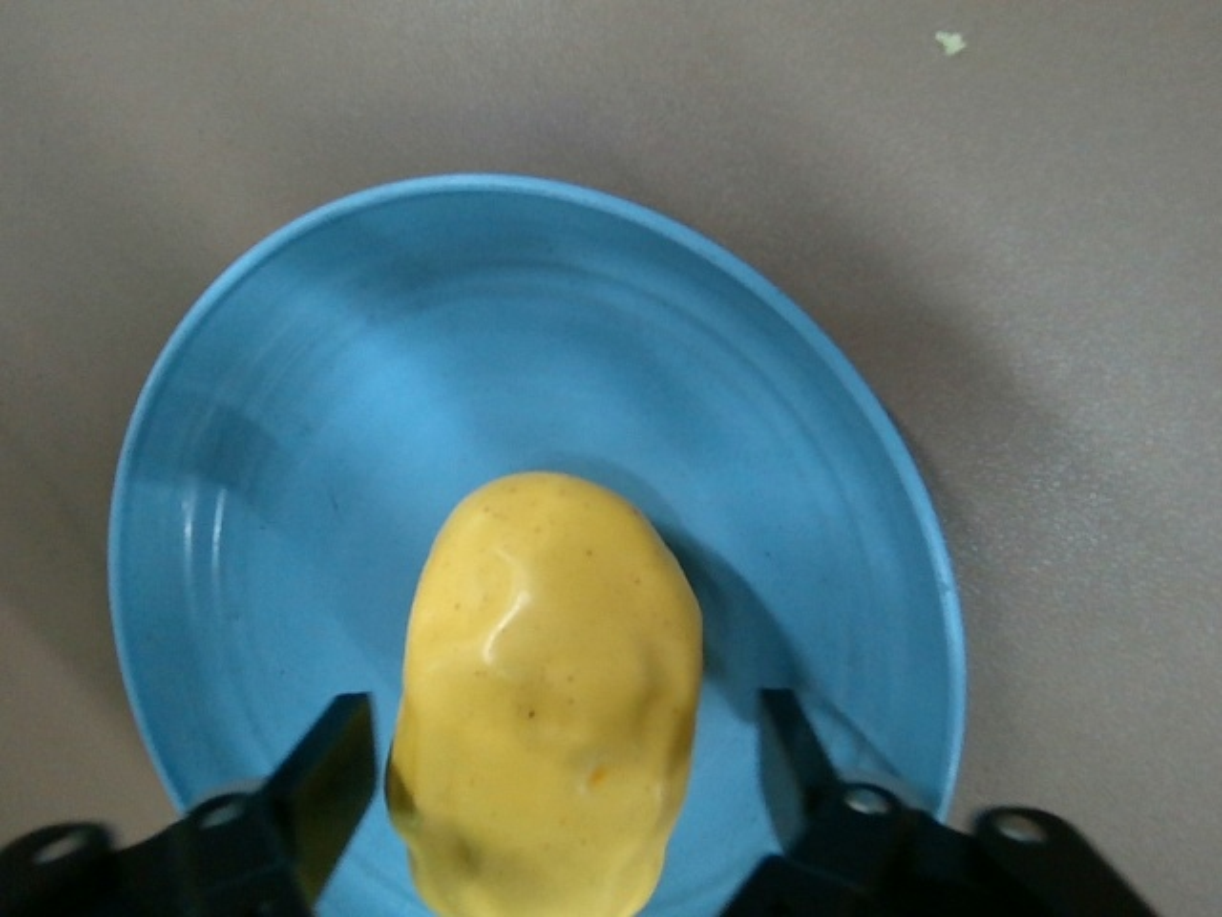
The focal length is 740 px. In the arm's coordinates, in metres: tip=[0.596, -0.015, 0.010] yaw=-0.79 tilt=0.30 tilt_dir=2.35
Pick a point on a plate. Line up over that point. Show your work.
Plate: at (434, 335)
Where the gripper would land: (567, 730)
Gap right in the image ≈ -0.029 m
Gap up in the image ≈ 0.088 m
Image right, in the arm's axes = (cos(yaw), sin(yaw)) = (cos(-0.79), sin(-0.79)) = (0.704, -0.710)
Image up, in the arm's axes = (-sin(yaw), cos(yaw)) = (0.710, 0.704)
Move = gap right * image right + gap up * image up = -0.029 * (0.704, -0.710) + 0.088 * (0.710, 0.704) = (0.042, 0.083) m
Target = tip + move = (0.596, -0.015) + (0.042, 0.083) = (0.638, 0.068) m
Distance to move = sqrt(0.042^2 + 0.083^2) = 0.093 m
Lined up before the move (within 0.02 m)? 0.093 >= 0.02, so no
